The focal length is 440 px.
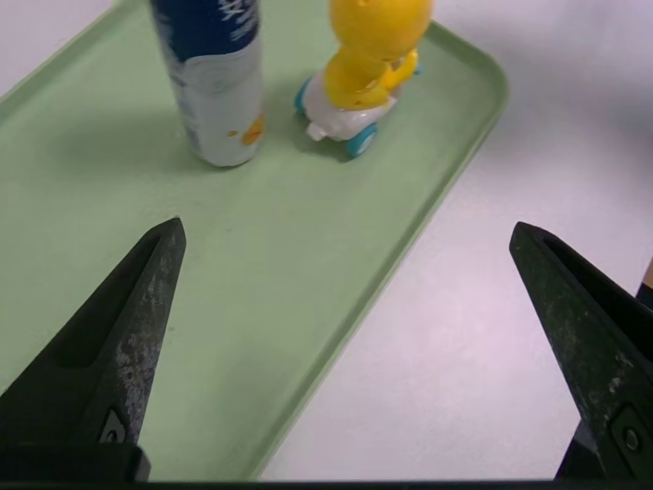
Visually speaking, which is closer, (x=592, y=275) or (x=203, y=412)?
(x=592, y=275)

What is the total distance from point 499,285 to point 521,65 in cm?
18.4

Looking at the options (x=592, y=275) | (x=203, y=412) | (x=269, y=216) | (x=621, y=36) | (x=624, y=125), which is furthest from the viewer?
(x=621, y=36)

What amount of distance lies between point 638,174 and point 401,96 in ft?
0.606

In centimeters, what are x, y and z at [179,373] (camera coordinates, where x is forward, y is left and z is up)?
(24.5, 8.3, -7.3)

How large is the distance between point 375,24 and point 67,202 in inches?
8.31

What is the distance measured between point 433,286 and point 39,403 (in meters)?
0.244

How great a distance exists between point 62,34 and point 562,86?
380 mm

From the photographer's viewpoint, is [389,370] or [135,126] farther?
[135,126]

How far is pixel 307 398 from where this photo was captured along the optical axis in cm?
24.7

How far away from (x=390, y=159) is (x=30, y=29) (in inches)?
10.94

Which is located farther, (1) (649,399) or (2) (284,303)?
(2) (284,303)

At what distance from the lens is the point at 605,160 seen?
0.330 m

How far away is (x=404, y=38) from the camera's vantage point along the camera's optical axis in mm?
220

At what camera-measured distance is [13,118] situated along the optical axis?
28.2cm

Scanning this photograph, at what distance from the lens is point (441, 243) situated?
0.292 meters

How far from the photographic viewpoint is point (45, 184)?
10.67 inches

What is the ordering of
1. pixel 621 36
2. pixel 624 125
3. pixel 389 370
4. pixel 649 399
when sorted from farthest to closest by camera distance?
pixel 621 36
pixel 624 125
pixel 389 370
pixel 649 399

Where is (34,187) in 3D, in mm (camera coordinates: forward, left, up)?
(269, 185, 36)

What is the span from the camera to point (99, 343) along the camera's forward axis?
7.8cm

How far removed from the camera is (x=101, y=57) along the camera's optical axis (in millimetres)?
306

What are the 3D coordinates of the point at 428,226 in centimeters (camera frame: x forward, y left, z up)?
(29.6, -6.8, 1.2)

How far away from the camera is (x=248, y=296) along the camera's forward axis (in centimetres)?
26.4
